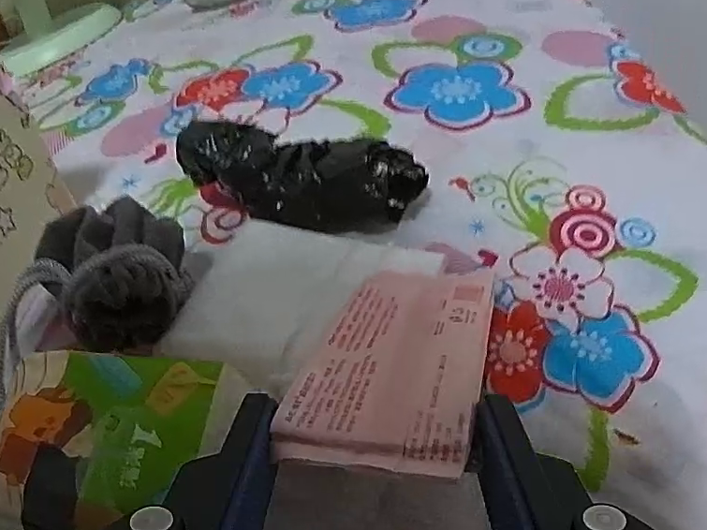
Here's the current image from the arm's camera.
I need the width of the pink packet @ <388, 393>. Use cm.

3.8 cm

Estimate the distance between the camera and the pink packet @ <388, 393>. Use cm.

11.9 cm

